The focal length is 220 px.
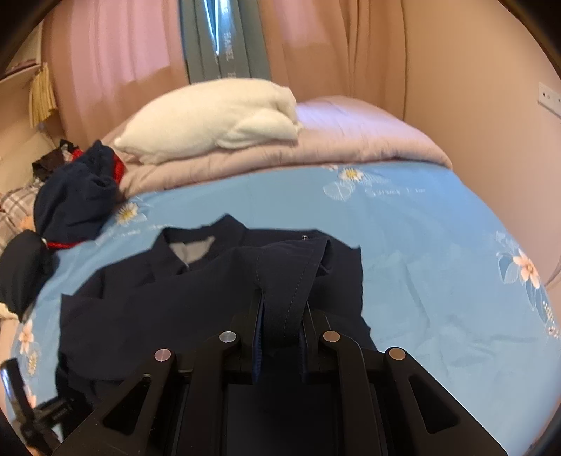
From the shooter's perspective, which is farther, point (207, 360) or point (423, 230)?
point (423, 230)

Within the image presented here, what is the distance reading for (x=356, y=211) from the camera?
393mm

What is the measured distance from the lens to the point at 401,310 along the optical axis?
9.50 inches

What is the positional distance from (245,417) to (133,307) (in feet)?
0.684

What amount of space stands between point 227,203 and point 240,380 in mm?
415

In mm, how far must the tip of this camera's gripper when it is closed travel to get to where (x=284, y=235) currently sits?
213

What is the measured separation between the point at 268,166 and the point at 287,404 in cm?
50.7

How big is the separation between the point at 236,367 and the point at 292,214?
0.351 m

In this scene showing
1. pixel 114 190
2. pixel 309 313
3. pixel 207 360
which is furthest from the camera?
pixel 114 190

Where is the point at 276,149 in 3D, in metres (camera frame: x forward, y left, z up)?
(0.509, 0.010, 0.229)

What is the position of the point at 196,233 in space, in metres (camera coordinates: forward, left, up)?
(0.378, 0.153, 0.014)

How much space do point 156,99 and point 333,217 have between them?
61.7 cm

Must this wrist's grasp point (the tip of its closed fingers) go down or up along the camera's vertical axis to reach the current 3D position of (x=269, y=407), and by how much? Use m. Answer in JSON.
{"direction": "down", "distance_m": 0.129}

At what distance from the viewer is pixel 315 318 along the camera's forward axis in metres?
0.093

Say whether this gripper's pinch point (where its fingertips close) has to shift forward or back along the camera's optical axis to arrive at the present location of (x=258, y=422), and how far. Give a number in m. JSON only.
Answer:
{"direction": "forward", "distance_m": 0.031}

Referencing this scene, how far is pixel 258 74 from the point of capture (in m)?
0.898

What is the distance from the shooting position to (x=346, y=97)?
34.30 inches

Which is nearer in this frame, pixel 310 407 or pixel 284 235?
pixel 310 407

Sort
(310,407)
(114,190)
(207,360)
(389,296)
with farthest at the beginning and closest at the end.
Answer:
(114,190) > (389,296) > (310,407) > (207,360)

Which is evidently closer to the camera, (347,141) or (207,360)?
(207,360)

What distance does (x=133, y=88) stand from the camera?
80.0 cm

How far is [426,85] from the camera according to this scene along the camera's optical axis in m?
0.756

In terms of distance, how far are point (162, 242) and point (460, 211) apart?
0.615m

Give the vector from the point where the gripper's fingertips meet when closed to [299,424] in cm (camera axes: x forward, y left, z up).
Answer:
(2.6, -1.8, -14.4)

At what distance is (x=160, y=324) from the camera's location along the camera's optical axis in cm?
22.0

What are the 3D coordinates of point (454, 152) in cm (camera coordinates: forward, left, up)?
(75.7, -88.0, 44.8)

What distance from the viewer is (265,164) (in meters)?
0.526
